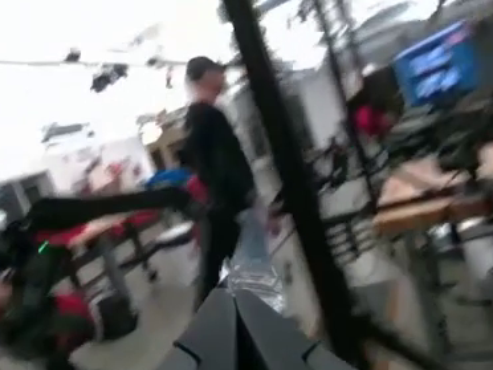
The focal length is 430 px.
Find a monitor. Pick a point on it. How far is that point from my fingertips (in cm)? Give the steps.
Where the fingertips would meet: pixel (237, 308), depth ≈ 10.9 cm
Monitor: pixel (438, 64), depth ≈ 272.1 cm
Forward = object depth - fingertip depth = 272.1 - 10.9 = 261.2 cm
Right of the fingertips ≈ 153.4 cm
Down from the fingertips ≈ -110.6 cm
Distance = √(forward² + right² + down²) = √(261.2² + 153.4² + (-110.6)²) = 322.5 cm
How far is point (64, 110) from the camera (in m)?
4.87
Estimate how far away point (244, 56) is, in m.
0.46
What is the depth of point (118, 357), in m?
3.50
